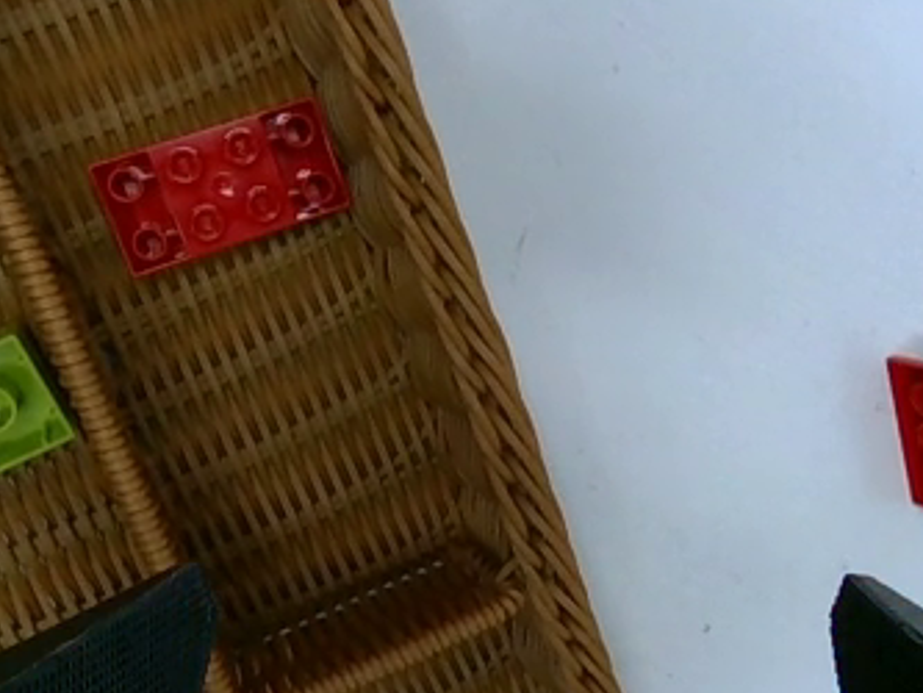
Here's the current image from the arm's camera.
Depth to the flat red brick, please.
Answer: 29.6 cm
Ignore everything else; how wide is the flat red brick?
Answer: 3.2 cm
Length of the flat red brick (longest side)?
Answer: 6.4 cm
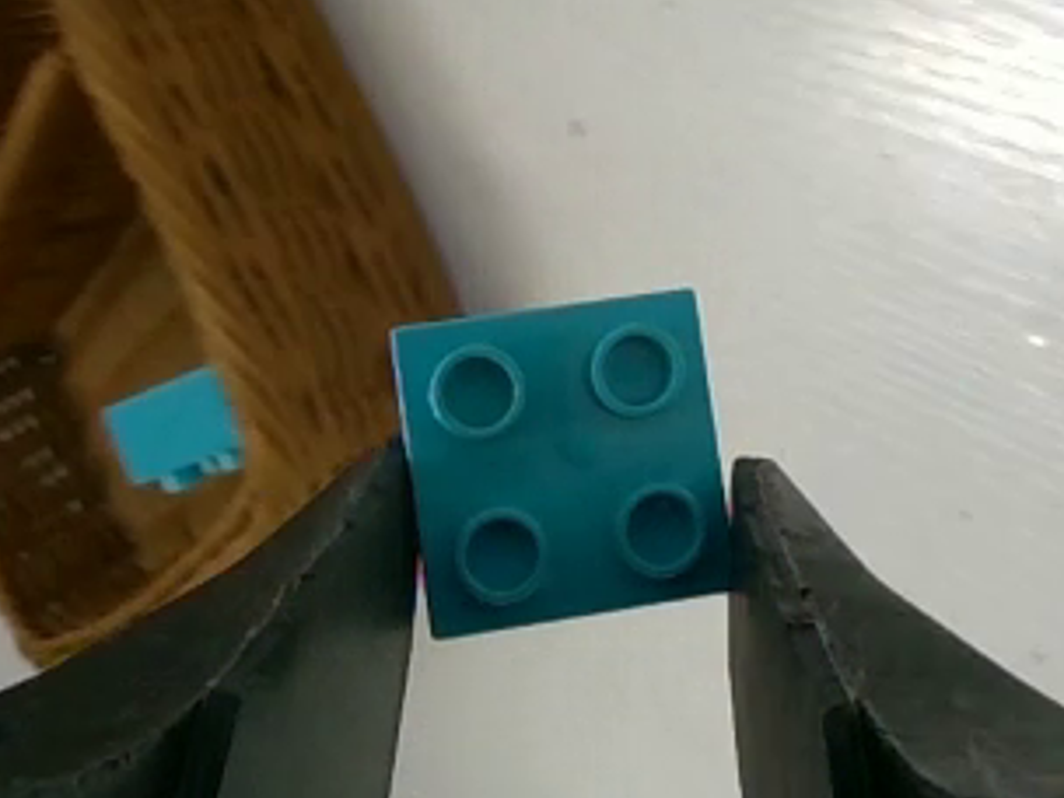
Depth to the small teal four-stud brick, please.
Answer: 13.8 cm
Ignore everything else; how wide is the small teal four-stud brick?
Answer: 3.1 cm
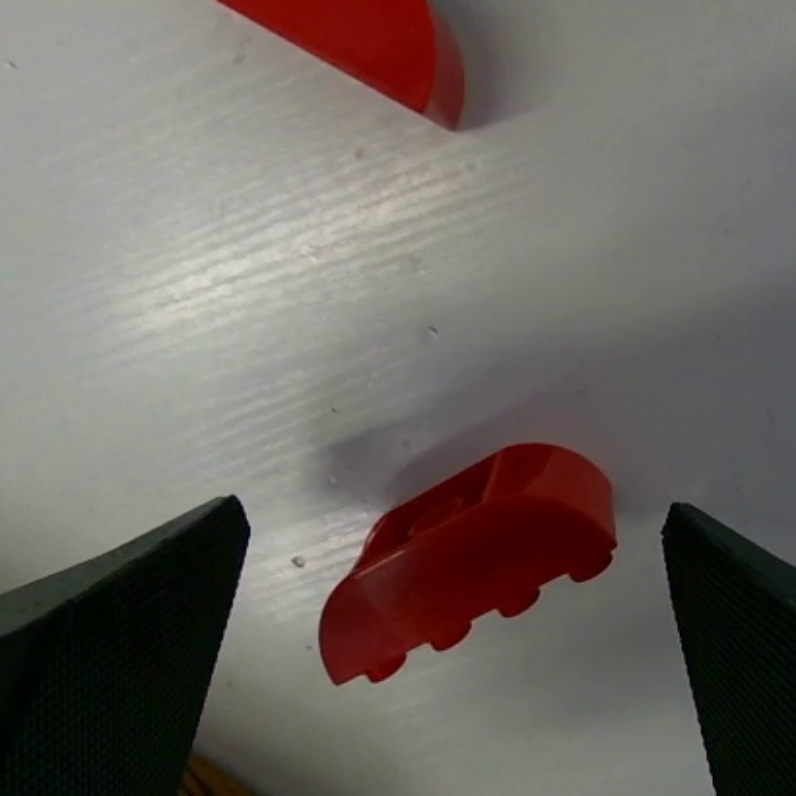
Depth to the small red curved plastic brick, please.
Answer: 14.0 cm
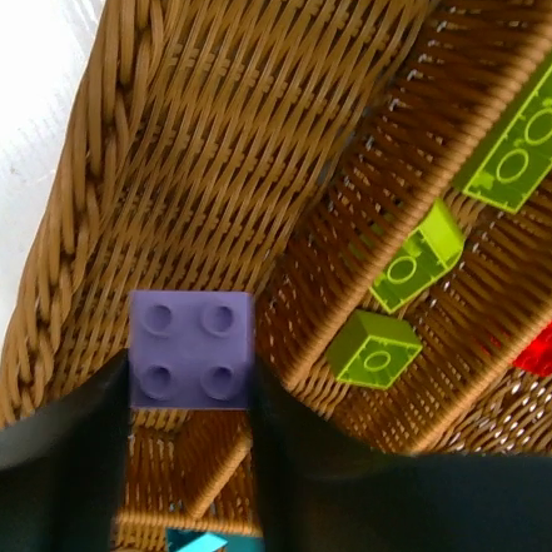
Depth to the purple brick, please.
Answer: 13.5 cm
